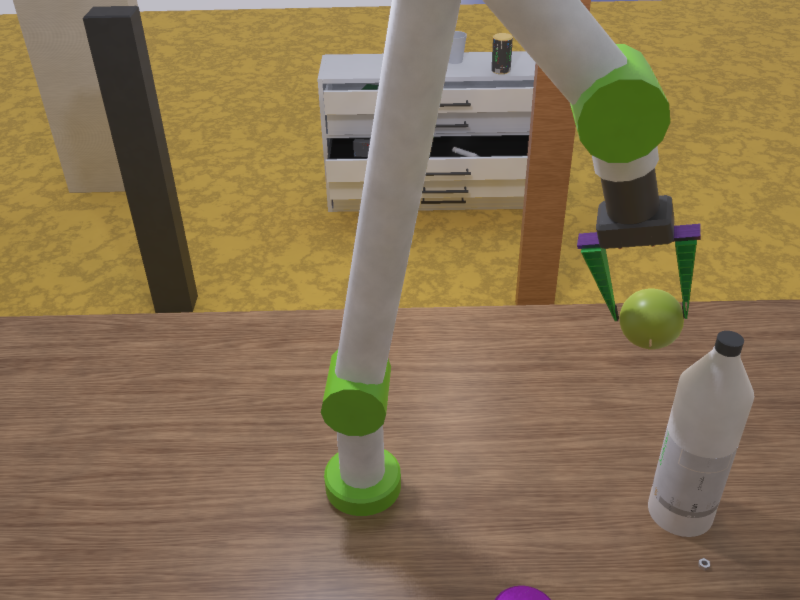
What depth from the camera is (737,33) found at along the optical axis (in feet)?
15.004

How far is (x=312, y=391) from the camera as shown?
134.4 centimetres

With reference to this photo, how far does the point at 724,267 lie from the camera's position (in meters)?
2.726

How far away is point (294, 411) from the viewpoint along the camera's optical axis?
130.7cm

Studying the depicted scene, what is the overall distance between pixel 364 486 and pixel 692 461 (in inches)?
17.11

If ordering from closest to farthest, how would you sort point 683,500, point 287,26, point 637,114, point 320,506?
point 637,114
point 683,500
point 320,506
point 287,26

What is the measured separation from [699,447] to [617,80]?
1.654ft

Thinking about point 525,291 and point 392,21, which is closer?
point 392,21

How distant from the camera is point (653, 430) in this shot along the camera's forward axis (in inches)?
49.61

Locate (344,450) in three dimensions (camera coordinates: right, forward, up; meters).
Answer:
(-0.075, 1.097, -0.203)

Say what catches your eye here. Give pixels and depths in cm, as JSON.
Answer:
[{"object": "bottle", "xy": [701, 439], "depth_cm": 99.5}]

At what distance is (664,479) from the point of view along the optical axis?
3.523 feet

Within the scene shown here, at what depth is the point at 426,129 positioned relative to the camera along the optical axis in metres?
0.814

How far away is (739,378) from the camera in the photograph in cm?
95.9

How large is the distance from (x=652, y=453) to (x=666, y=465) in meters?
0.165

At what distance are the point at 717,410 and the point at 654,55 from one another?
377.6 centimetres

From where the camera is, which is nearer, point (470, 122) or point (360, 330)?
point (360, 330)

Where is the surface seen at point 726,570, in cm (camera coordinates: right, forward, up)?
(42.5, 105.8, -35.2)
